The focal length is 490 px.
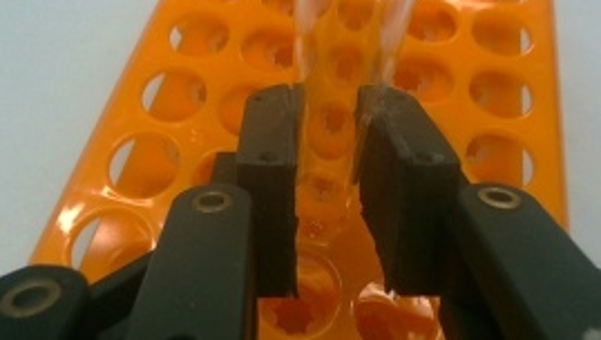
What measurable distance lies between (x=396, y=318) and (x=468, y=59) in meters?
0.078

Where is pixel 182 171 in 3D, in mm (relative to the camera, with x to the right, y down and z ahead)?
(-30, 0, 123)

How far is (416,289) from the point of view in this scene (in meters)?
0.084

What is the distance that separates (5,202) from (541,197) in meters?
0.170

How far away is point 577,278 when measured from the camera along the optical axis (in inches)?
2.31

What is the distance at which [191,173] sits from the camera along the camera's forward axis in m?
0.123

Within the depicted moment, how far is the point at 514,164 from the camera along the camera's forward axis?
129 mm

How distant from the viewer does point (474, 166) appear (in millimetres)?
129

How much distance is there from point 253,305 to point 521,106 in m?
0.105

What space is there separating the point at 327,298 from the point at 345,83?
0.177ft

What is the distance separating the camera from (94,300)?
64 mm

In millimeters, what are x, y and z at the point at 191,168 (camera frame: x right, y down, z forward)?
(-28, 0, 123)

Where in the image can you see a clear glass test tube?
[356, 32]

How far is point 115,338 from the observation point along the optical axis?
6.4 centimetres

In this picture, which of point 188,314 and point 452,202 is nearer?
point 188,314

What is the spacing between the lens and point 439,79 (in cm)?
14.2

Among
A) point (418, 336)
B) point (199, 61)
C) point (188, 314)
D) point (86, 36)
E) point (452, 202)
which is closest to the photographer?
point (188, 314)

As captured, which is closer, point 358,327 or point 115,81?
point 358,327
